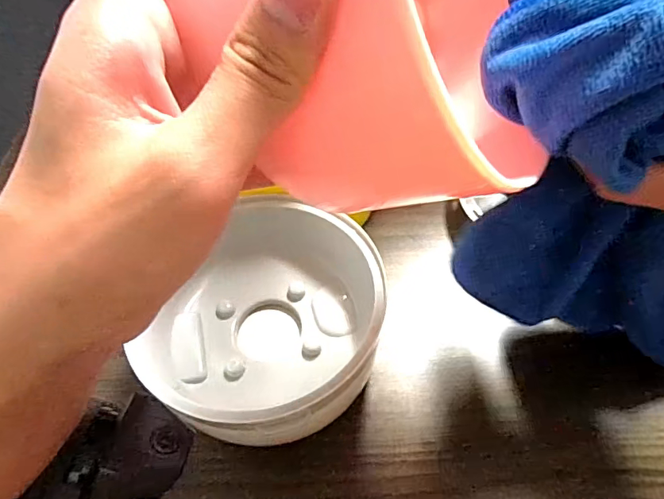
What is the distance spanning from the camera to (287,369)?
1.086ft

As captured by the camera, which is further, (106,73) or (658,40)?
(658,40)

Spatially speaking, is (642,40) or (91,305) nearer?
(91,305)

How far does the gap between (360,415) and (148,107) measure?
10.81 inches

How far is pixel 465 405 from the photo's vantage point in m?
0.339

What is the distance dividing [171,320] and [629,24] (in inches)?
12.30

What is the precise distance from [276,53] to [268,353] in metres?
0.260

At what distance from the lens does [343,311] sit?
0.345m

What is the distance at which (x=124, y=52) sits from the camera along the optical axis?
11.9 cm

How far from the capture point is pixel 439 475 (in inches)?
12.45

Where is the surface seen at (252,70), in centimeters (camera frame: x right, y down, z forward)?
(-1.9, -4.3, 11.5)

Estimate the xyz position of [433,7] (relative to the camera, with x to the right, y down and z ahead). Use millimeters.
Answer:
(55, -132, 260)

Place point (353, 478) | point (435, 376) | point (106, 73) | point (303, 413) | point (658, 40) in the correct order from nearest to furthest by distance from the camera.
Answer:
1. point (106, 73)
2. point (658, 40)
3. point (303, 413)
4. point (353, 478)
5. point (435, 376)

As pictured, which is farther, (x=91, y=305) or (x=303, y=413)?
(x=303, y=413)

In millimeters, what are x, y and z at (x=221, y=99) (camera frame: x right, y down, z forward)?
(-26, -35, 112)

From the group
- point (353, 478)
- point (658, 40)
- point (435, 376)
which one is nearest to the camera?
point (658, 40)

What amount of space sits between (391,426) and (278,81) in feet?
0.914

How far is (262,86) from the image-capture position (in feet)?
0.381

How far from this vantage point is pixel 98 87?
11.6cm

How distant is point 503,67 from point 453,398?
0.239 meters

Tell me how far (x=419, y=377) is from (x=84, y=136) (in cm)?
29.5

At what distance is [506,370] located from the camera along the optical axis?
0.359 meters

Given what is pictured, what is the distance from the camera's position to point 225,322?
357 millimetres
